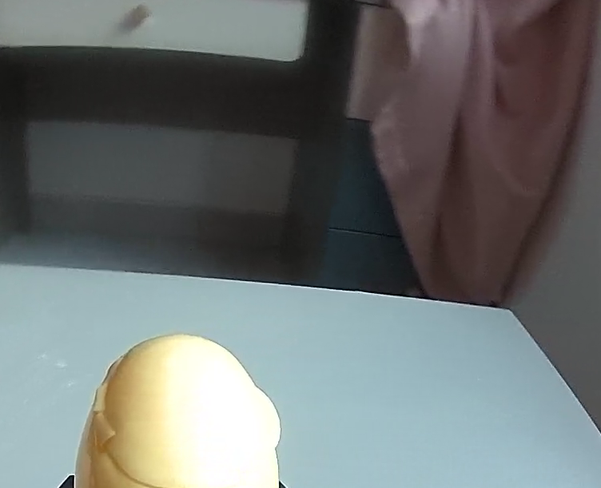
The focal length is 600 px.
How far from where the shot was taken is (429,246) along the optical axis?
3.868 feet

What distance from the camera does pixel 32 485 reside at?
0.751 ft

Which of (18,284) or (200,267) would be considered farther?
(200,267)

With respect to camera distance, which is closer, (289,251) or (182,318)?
(182,318)

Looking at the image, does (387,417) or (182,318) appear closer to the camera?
(387,417)

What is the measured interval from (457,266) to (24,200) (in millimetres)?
1186

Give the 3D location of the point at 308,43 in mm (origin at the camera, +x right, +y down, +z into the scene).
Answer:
(26, -367, 1057)

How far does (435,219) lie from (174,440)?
1.107 metres

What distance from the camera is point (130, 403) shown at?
9.2 centimetres

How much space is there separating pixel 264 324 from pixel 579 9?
0.913 meters

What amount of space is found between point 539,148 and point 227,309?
83.5 centimetres

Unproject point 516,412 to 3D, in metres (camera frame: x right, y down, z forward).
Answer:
(0.140, 0.100, 0.352)

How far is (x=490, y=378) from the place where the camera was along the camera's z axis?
15.03 inches

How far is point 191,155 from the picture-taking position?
5.330 ft

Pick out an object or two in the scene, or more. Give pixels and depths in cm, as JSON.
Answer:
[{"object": "container", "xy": [177, 483], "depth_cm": 8.7}]

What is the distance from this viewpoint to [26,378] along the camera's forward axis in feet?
0.968

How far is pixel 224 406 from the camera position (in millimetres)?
96

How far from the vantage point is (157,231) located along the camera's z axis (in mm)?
1691
